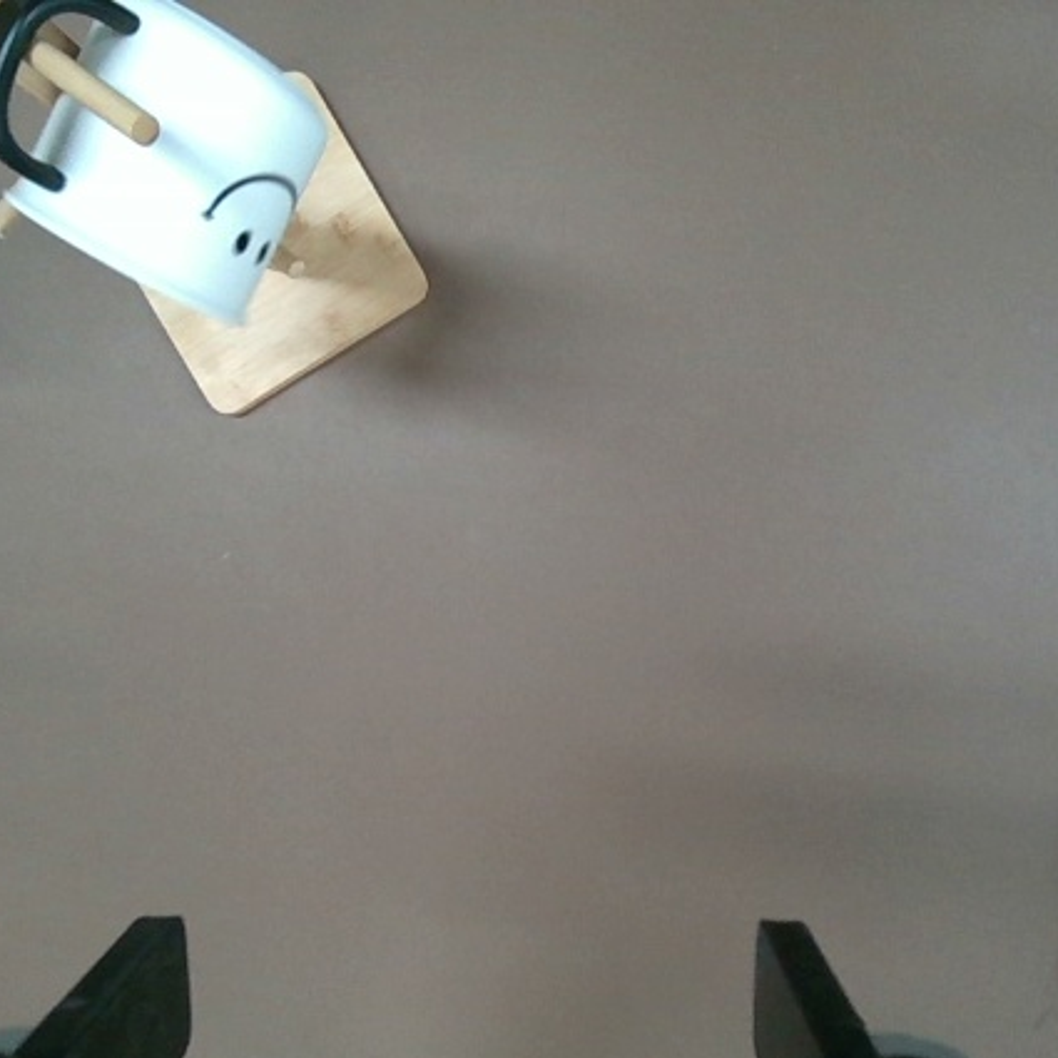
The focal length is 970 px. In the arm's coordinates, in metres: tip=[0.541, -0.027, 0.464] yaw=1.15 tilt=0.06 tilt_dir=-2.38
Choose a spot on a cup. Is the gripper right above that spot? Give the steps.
Cup: at (185, 212)
Spot straight below the gripper: (555, 654)
Error right in the image ≈ -0.119 m
Error up in the image ≈ 0.192 m
Image right, in the arm's axes = (cos(yaw), sin(yaw)) = (cos(1.15), sin(1.15)) = (0.408, 0.913)
Image up, in the arm's axes = (-sin(yaw), cos(yaw)) = (-0.913, 0.408)
Move = error right · image right + error up · image up = -0.119 · (0.408, 0.913) + 0.192 · (-0.913, 0.408) = (-0.224, -0.030) m
New position = tip + move = (0.541, -0.027) + (-0.224, -0.030) = (0.317, -0.057) m
Distance to move = √((-0.224)² + (-0.030)²) = 0.226 m
Lined up (within 0.02 m)? 0.226 ≥ 0.02, so no
